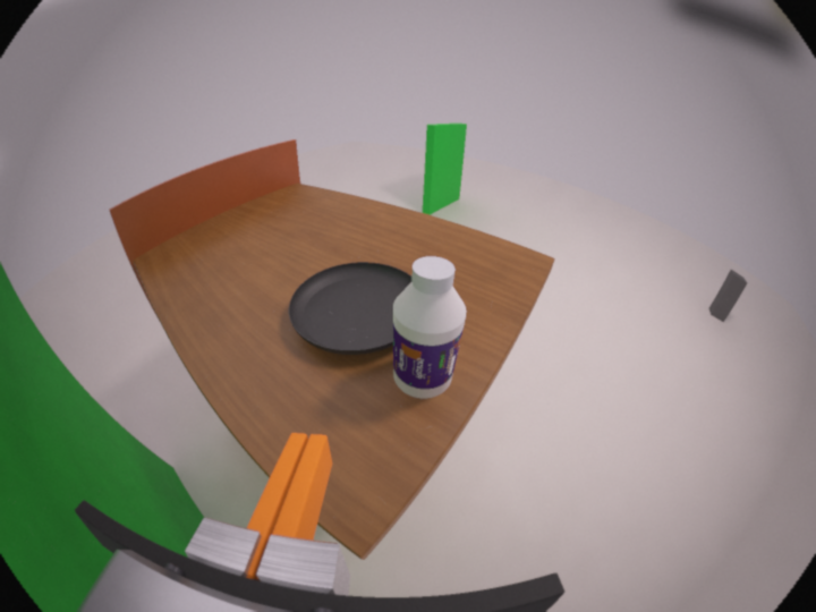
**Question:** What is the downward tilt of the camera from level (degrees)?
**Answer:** Roughly 40°.

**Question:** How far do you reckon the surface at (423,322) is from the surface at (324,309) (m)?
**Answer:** Roughly 0.177 metres.

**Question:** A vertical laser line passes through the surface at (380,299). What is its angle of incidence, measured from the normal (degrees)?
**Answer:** Roughly 0°.

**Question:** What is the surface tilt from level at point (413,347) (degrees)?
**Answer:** Roughly 90°.

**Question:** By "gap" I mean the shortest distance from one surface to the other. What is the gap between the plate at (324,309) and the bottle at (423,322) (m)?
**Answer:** Roughly 0.008 metres.

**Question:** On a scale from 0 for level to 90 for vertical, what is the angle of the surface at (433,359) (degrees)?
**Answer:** Roughly 90°.

